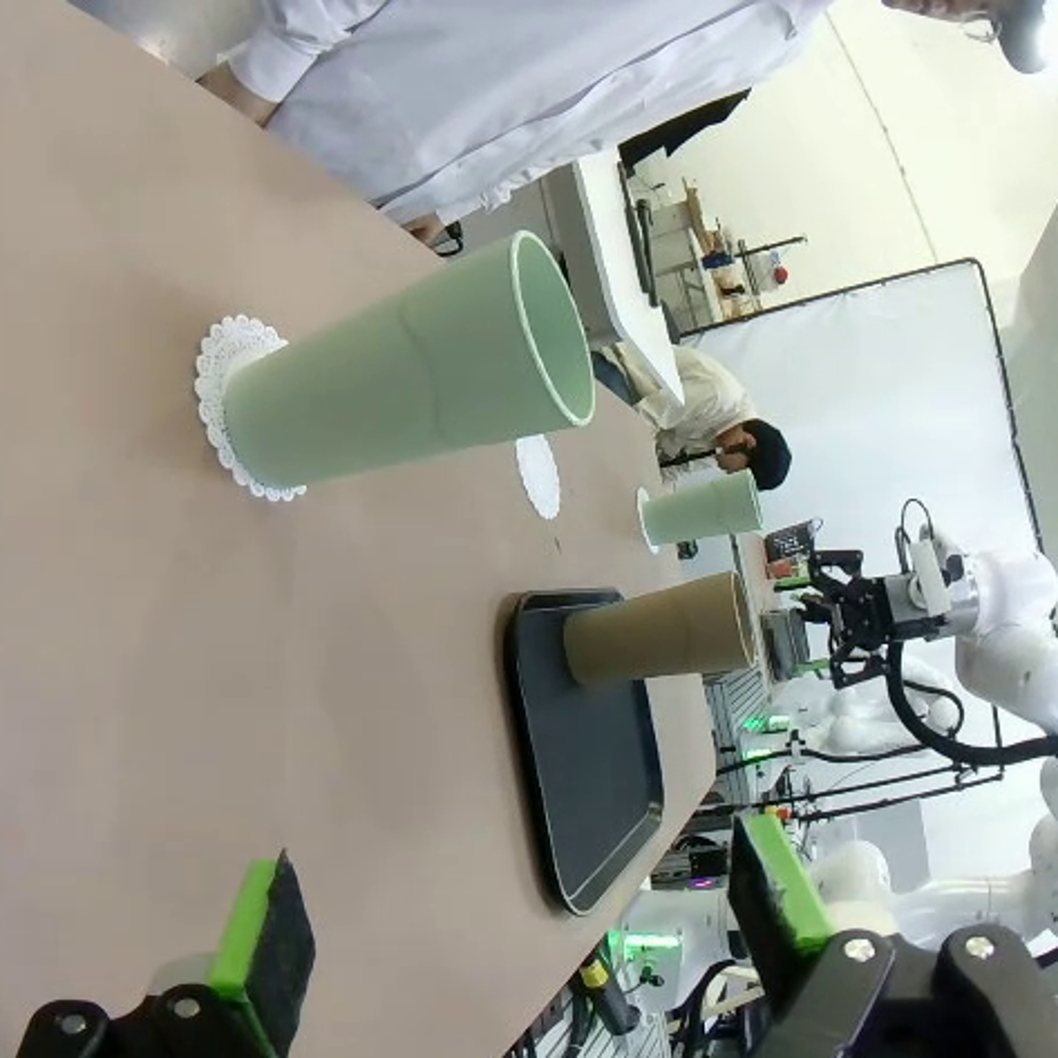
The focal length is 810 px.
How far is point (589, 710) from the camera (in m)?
0.729
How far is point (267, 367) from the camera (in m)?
0.355
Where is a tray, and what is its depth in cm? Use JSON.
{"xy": [582, 737], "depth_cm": 69.8}
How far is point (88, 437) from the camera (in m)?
0.284
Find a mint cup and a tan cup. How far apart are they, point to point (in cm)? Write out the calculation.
Mint cup: pixel (468, 359), depth ≈ 30.7 cm
Tan cup: pixel (687, 627), depth ≈ 65.9 cm
Difference across the image ≈ 20.6 cm
Depth difference = 65.9 - 30.7 = 35.2 cm
Total distance = sqrt(difference across the image^2 + depth difference^2) = sqrt(20.6^2 + 35.2^2) = 40.8 cm
